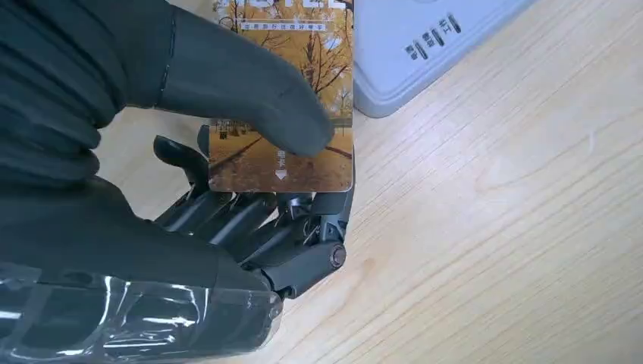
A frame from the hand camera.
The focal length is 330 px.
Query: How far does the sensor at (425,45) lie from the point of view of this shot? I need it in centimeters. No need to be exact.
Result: around 12 centimeters
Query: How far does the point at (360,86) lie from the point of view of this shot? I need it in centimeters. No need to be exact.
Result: around 12 centimeters
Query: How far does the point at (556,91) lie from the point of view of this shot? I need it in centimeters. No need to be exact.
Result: around 15 centimeters
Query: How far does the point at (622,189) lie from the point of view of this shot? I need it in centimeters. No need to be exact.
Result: around 18 centimeters
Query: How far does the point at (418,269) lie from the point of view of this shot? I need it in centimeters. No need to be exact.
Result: around 19 centimeters
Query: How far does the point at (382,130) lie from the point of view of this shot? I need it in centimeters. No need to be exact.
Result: around 16 centimeters
